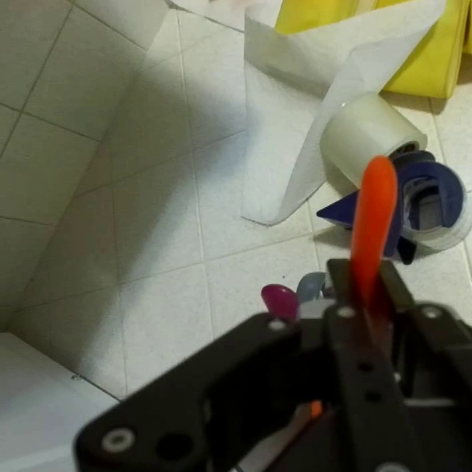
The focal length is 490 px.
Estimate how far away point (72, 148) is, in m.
0.514
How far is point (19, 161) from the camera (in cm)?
47.7
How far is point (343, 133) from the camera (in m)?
0.333
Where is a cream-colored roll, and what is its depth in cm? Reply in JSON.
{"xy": [367, 131], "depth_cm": 32.5}
